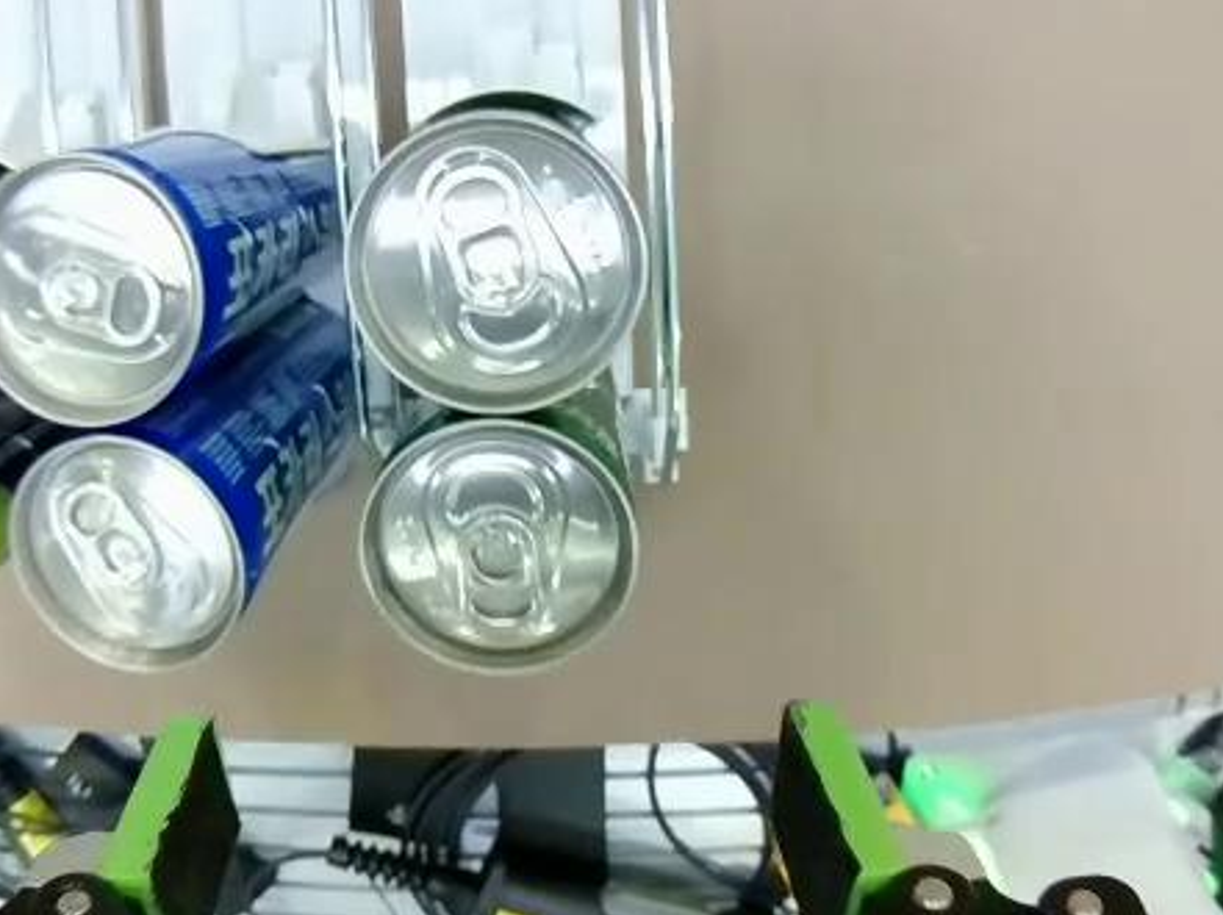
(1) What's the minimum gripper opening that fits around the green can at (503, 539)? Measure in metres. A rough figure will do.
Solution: Width-wise, the green can at (503, 539) comes in at 0.05m.
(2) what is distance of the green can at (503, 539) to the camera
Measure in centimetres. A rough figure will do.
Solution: Measured from the camera, the green can at (503, 539) is 19cm away.
